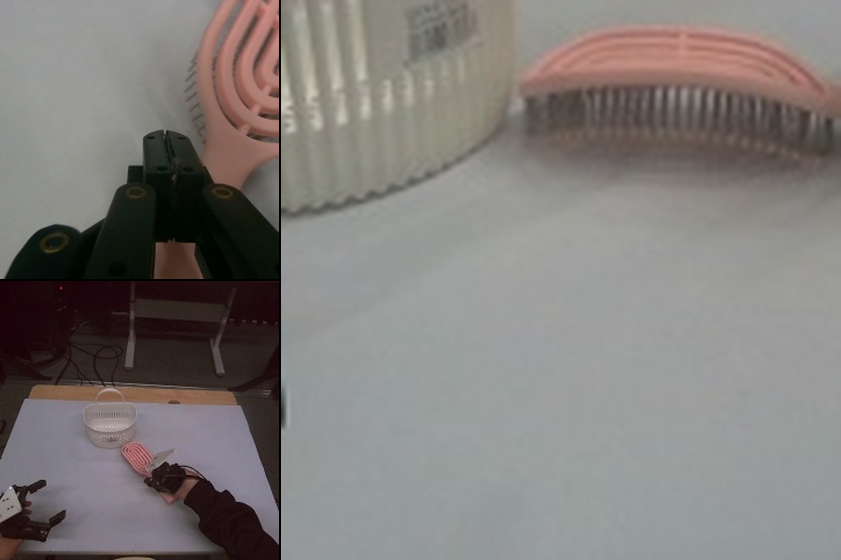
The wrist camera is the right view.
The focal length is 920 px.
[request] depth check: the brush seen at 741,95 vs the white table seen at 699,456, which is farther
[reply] The brush.
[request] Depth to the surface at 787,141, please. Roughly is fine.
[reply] ~35 centimetres.
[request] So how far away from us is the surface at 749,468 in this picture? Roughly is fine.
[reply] ~21 centimetres.
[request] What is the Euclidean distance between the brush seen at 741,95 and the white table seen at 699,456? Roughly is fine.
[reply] ~16 centimetres.
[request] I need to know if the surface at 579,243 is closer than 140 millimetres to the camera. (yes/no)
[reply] No.
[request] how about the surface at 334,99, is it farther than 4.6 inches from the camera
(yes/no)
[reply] Yes.
